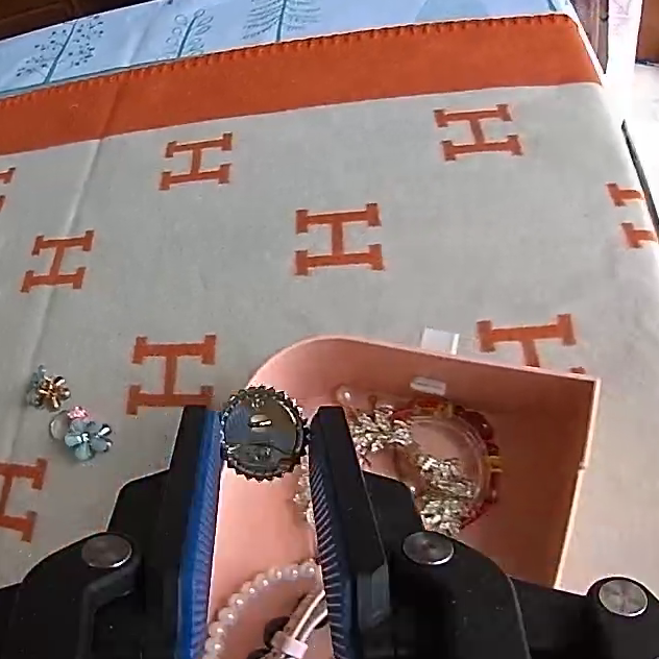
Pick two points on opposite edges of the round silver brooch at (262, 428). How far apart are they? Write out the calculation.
Real size ≈ 1.9 cm
Opposite edges: (262, 386), (262, 481)
Apparent size = 481 - 386 = 95 px
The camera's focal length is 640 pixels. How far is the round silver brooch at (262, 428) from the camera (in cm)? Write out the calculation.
Depth = focal length * real size / apparent size = 640 * 1.9 / 95 = 12.8 cm
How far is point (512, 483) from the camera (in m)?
0.237
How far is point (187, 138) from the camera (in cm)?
42.4
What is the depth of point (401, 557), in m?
0.079
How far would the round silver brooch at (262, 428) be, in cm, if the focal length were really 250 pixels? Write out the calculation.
Depth = focal length * real size / apparent size = 250 * 1.9 / 95 = 5.0 cm
